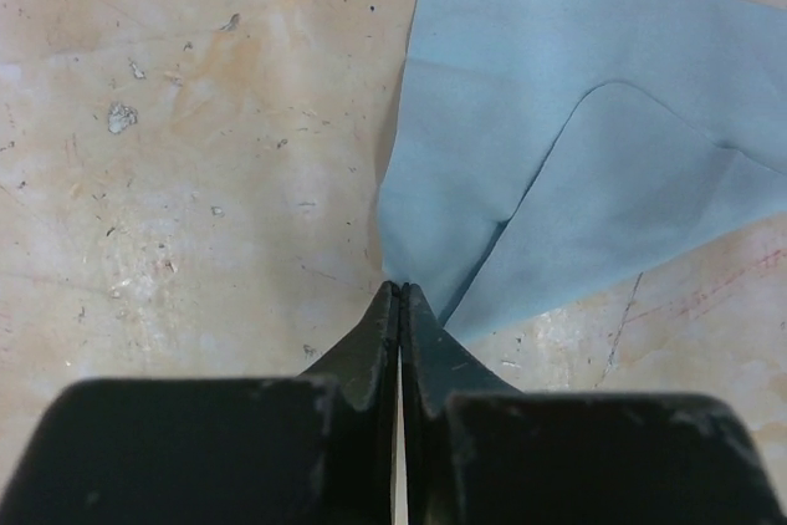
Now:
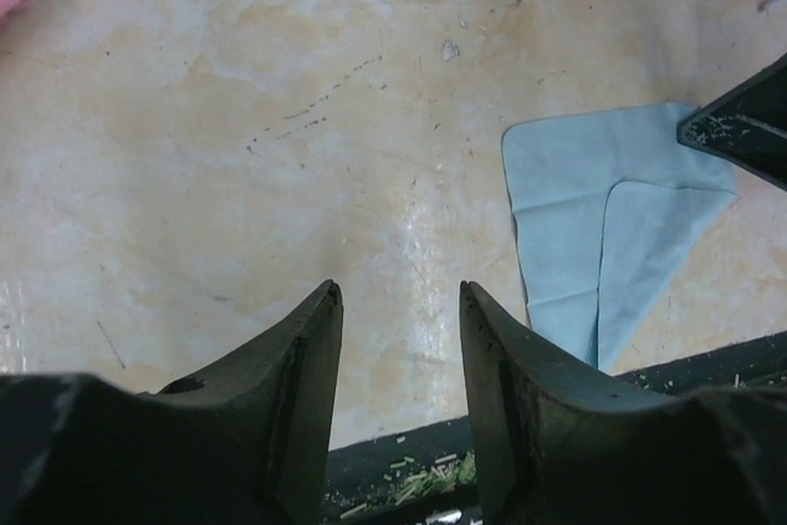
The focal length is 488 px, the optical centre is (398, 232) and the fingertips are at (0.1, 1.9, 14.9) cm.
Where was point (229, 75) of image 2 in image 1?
out of view
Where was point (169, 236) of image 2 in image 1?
out of view
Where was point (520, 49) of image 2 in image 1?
[241, 97]
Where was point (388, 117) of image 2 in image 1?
[33, 227]
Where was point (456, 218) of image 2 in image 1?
[155, 356]
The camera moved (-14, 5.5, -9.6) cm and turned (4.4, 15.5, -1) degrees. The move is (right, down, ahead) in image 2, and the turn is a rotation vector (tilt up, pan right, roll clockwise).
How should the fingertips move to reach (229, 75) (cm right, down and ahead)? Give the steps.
Same point in image 1: out of view, so can't triangulate
Depth ≈ 18.5 cm
Right of the camera = (x - centre x) · depth / focal length = (229 - 398) · 18.5 / 488 = -6.4 cm
Down from the camera = (y - centre y) · depth / focal length = (75 - 232) · 18.5 / 488 = -6.0 cm
From the fingertips = (right, down, depth) - fingertips = (-6.4, -6.0, 18.5) - (0.1, 1.9, 14.9) = (-6.5, -7.9, 3.6) cm
Between the fingers? no
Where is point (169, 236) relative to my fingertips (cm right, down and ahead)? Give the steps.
Same point in image 1: out of view, so can't triangulate
Depth ≈ 18.0 cm
Right of the camera = (x - centre x) · depth / focal length = (169 - 398) · 18.0 / 488 = -8.4 cm
Down from the camera = (y - centre y) · depth / focal length = (236 - 232) · 18.0 / 488 = 0.1 cm
From the fingertips = (right, down, depth) - fingertips = (-8.4, 0.1, 18.0) - (0.1, 1.9, 14.9) = (-8.5, -1.8, 3.1) cm
Between the fingers? no
